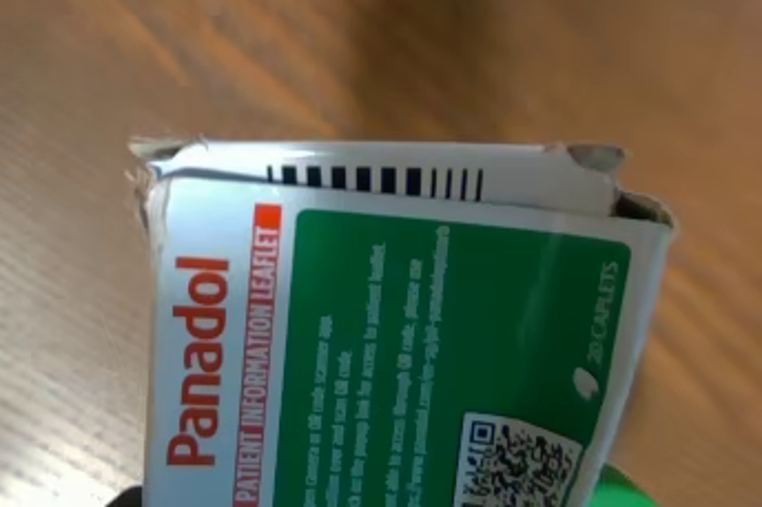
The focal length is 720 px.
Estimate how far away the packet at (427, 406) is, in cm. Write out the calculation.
Actual span ~ 4.8 cm
Endpoints: (151, 406), (623, 406)
Span in the image = 623 - 151 = 472 px
Distance = focal length * actual span / span in the image = 720 * 4.8 / 472 = 7.3 cm
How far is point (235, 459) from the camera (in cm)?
7.5
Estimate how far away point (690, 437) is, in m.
0.320
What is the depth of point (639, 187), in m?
0.295
